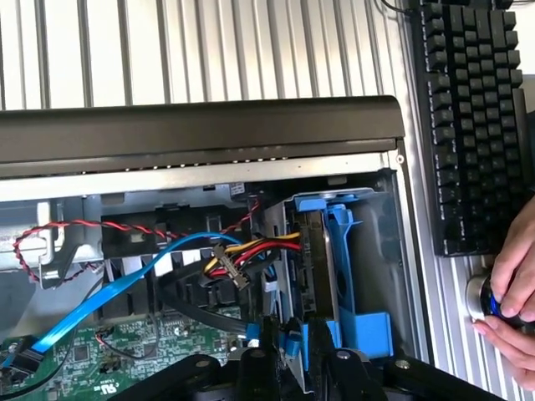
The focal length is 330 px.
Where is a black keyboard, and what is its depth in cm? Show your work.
Position in the image: (466, 58)
Edge pixels: (423, 131), (526, 120)
Span in pixels = sqrt((526 - 423)**2 + (131 - 120)**2) = 104 px
True span ~ 12.1 cm
Distance from the camera = focal length * true span / span in pixels = 330 * 12.1 / 104 = 38.4 cm
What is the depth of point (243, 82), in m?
0.359
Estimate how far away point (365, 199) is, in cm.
23.1
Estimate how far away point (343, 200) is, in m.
0.226
